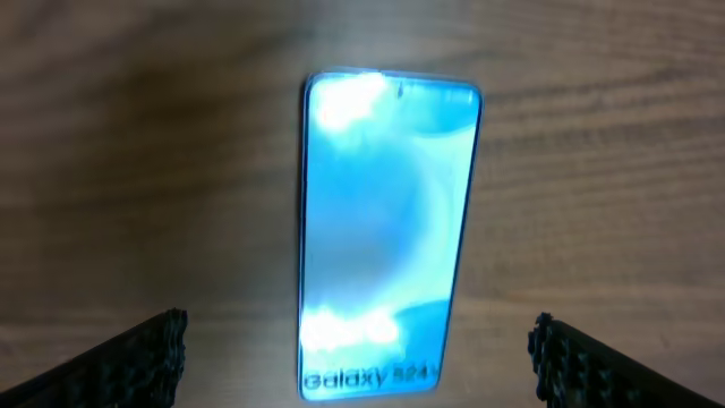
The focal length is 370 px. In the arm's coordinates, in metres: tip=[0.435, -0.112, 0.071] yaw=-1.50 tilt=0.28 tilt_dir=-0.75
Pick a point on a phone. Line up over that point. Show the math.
Phone: pixel (391, 122)
Where the gripper would land: (329, 241)
Error right in the picture ≈ 0.026 m
Error up in the picture ≈ 0.050 m
Picture right, in the arm's axes = (cos(yaw), sin(yaw)) = (cos(-1.50), sin(-1.50)) = (0.071, -0.997)
Picture up, in the arm's axes = (-sin(yaw), cos(yaw)) = (0.997, 0.071)
Move = error right × picture right + error up × picture up = 0.026 × (0.071, -0.997) + 0.050 × (0.997, 0.071) = (0.052, -0.022) m
Goal = tip + move = (0.435, -0.112) + (0.052, -0.022) = (0.487, -0.134) m
Distance to move = √(0.052² + (-0.022)²) = 0.056 m
Lined up before moving (within 0.02 m)? 0.056 ≥ 0.02, so no
